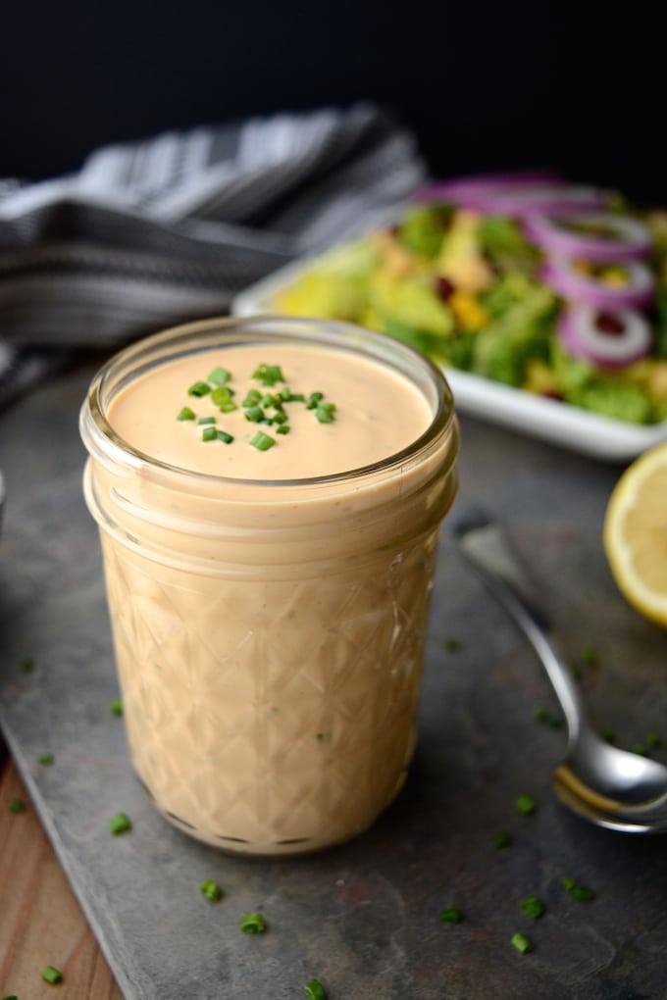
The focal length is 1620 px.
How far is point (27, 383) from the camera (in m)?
0.47
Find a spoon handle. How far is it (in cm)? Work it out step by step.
Position in the image: (518, 605)
Opposite edges: (468, 513), (582, 721)
Size in the image = sqrt((582 - 468)^2 + (721 - 513)^2) = 237 px
Real size ≈ 5.6 cm
Depth = focal length * real size / size in the image = 1620 * 5.6 / 237 = 38.3 cm
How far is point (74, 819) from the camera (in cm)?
32.2
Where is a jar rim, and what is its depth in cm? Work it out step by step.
Position in the image: (251, 334)
Opposite edges: (89, 391), (449, 388)
Size in the image = sqrt((449 - 89)^2 + (391 - 388)^2) = 360 px
Real size ≈ 7.0 cm
Depth = focal length * real size / size in the image = 1620 * 7.0 / 360 = 31.5 cm
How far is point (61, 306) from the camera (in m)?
0.48
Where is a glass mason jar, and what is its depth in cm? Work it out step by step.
Position in the image: (268, 608)
Opposite edges: (264, 316), (276, 852)
Size in the image = sqrt((276 - 264)^2 + (852 - 316)^2) = 536 px
Real size ≈ 9.8 cm
Depth = focal length * real size / size in the image = 1620 * 9.8 / 536 = 29.6 cm
